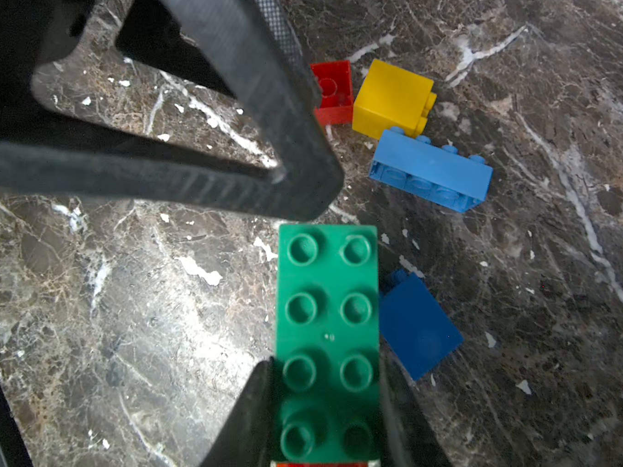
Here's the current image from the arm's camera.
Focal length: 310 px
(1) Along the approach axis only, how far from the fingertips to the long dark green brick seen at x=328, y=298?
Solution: Around 0.007 m to go.
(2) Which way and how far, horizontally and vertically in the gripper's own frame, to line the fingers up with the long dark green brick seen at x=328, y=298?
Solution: Go 0.002 m right and 0.022 m up.
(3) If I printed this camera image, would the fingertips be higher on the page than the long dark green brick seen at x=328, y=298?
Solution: No.
